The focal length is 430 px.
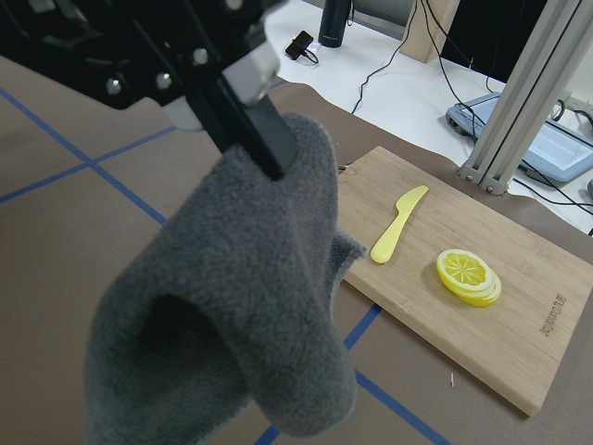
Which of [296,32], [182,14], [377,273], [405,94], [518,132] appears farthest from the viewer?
[296,32]

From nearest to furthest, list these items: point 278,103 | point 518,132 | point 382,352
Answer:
1. point 382,352
2. point 518,132
3. point 278,103

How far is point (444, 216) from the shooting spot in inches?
21.76

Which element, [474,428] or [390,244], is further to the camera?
[390,244]

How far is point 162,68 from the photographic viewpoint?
0.14 meters

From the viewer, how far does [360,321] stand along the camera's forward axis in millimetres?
438

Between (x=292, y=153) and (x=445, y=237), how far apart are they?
414 mm

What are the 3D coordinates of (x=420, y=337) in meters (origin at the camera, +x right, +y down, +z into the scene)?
(0.124, 0.118, 0.433)

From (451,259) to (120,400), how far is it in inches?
16.03

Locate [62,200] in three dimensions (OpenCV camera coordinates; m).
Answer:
(-0.275, -0.024, 0.501)

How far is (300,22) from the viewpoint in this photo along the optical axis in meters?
1.33

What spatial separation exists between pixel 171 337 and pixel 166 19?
0.10m

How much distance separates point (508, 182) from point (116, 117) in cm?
57.7

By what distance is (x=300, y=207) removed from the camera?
153 millimetres

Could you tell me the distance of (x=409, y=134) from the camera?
0.93 m

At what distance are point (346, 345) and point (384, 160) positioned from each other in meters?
0.31

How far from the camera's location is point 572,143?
3.081 ft

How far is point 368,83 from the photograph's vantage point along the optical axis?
3.560 ft

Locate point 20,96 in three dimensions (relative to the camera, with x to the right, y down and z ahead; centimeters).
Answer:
(-41.7, -18.7, 64.4)

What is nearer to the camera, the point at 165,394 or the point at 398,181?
the point at 165,394

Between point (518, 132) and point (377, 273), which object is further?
point (518, 132)

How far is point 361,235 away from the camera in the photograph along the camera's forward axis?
1.657ft

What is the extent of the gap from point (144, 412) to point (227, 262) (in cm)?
6.0
